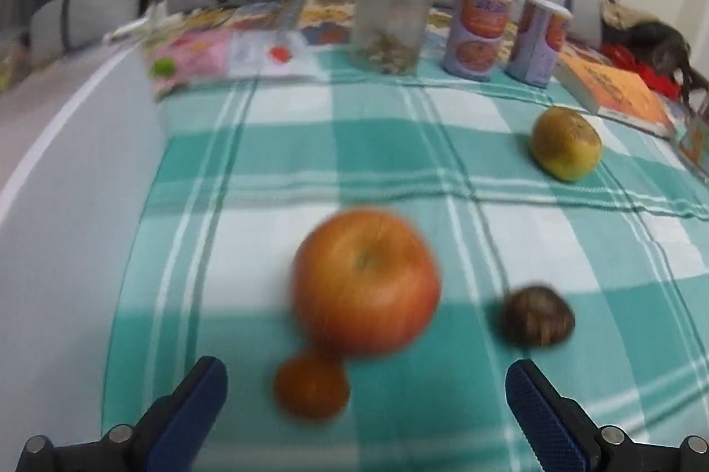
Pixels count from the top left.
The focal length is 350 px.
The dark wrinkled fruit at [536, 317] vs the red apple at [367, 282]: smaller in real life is the dark wrinkled fruit.
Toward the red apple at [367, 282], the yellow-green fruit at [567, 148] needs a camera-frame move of 6.2 inches left, 3.8 inches down and 3.9 inches back.
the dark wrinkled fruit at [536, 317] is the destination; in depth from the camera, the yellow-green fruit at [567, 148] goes closer
